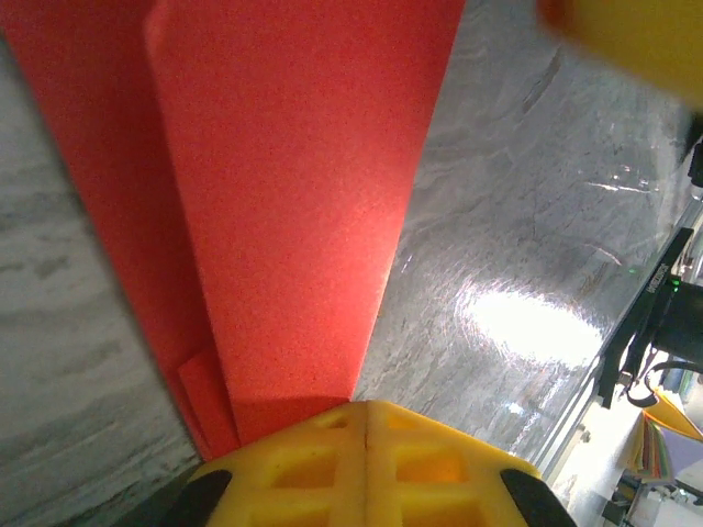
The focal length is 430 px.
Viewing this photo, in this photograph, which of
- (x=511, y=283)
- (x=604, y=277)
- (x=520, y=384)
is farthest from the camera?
(x=604, y=277)

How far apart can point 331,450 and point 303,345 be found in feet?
0.058

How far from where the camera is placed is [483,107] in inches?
3.79

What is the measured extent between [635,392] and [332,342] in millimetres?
331

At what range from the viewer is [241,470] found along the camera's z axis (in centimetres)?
6.4

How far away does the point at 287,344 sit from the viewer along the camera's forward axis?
0.231 feet

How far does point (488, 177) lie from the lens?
0.107 m

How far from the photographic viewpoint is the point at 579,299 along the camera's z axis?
0.677ft

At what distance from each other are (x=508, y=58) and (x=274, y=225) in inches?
2.83

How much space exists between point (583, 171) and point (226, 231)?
5.74 inches

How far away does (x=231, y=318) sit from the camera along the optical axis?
2.43 inches

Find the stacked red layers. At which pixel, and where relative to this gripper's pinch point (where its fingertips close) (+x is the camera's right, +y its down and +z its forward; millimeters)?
(286, 198), offset (-12, -45, -30)

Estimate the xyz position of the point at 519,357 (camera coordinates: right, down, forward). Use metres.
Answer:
(0.063, 0.036, 0.166)

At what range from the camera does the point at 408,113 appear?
0.250 ft

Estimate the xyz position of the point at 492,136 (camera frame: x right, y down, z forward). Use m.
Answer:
(0.032, -0.031, 0.103)

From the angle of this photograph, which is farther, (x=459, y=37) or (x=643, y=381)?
(x=643, y=381)

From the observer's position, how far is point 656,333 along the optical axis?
13.87 inches

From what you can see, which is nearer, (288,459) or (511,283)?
(288,459)
